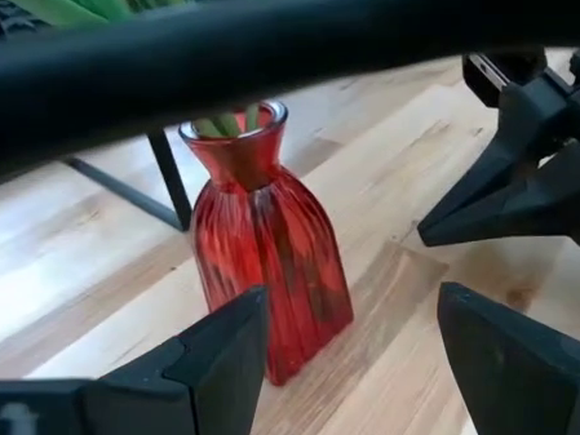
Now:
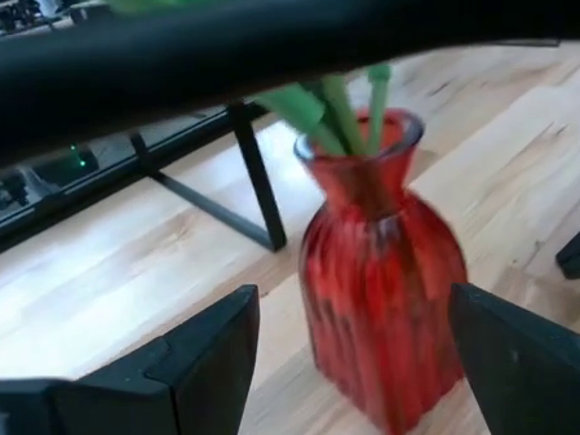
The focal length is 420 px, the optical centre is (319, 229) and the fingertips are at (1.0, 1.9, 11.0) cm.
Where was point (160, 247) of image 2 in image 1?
[71, 227]
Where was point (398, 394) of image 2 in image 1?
[279, 343]
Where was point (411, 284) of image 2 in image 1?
[282, 250]
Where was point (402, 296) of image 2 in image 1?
[275, 260]
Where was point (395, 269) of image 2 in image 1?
[269, 236]
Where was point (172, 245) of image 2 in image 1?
[83, 226]
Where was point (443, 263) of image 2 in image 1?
[311, 231]
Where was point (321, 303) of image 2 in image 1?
[210, 268]
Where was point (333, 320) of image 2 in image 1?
[221, 282]
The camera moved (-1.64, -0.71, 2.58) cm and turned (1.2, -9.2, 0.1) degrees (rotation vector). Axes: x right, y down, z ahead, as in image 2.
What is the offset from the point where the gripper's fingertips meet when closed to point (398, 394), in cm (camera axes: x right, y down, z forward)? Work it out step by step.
In image 1: (279, 343)
Lens distortion: small
With the camera's turn undone = (279, 343) rotated by (-1.2, 9.2, -0.1) degrees = (347, 352)
Parallax in x = 347 − 398 = -51 px
Pixels from centre = 347 − 319 = 28 px
Depth = (focal length × move right − pixels from centre × move ahead) / parallax = (420 × (-1.64) − 28 × 2.58) / (-51) = (-688.8 − 72.24) / (-51) = -761.04 / (-51) = 14.9 cm
Right of the camera = (x − centre x) × depth / focal length = (398 − 319) × 14.9 / 420 = 2.8 cm
Down from the camera = (y − centre y) × depth / focal length = (394 − 229) × 14.9 / 420 = 5.9 cm
Offset = (right, down, depth) − fingertips = (2.8, 5.9, 14.9) − (1.0, 1.9, 11.0) = (1.8, 4.0, 3.9) cm
Between the fingers? no
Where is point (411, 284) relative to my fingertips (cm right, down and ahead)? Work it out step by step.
In image 1: (282, 250)
Lens distortion: small
With the camera's turn undone = (282, 250) rotated by (-1.2, 9.2, -0.1) degrees = (350, 259)
Parallax in x = 350 − 411 = -61 px
Pixels from centre = 350 − 319 = 31 px
Depth = (focal length × move right − pixels from centre × move ahead) / parallax = (420 × (-1.64) − 31 × 2.58) / (-61) = (-688.8 − 79.98) / (-61) = -768.78 / (-61) = 12.6 cm
Right of the camera = (x − centre x) × depth / focal length = (411 − 319) × 12.6 / 420 = 2.8 cm
Down from the camera = (y − centre y) × depth / focal length = (284 − 229) × 12.6 / 420 = 1.6 cm
Offset = (right, down, depth) − fingertips = (2.8, 1.6, 12.6) − (1.0, 1.9, 11.0) = (1.8, -0.3, 1.6) cm
Between the fingers? no
